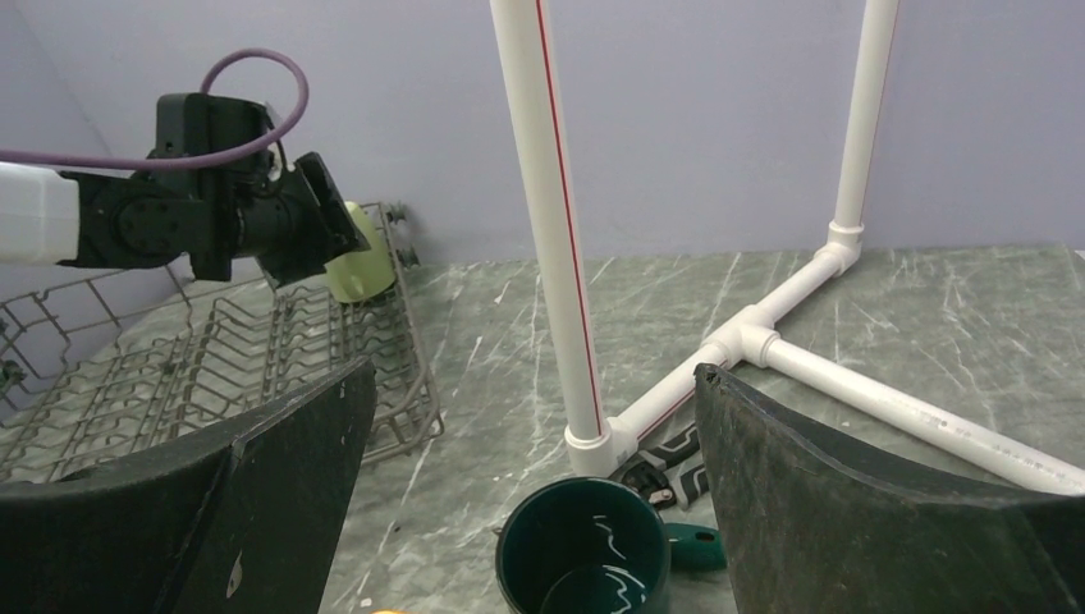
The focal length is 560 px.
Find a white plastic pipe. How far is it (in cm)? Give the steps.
Pixel: (544, 182)
Endpoints: (531, 222), (574, 216)
Apparent span = sqrt((574 - 531)^2 + (222 - 216)^2) = 43 px
Real span ≈ 2.3 cm
Depth = focal length * real span / apparent span = 560 * 2.3 / 43 = 30.0 cm
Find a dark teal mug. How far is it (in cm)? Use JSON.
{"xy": [581, 543], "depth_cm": 33.6}
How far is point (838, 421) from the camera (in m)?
0.428
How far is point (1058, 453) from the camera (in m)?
0.378
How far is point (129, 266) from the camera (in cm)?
35.7
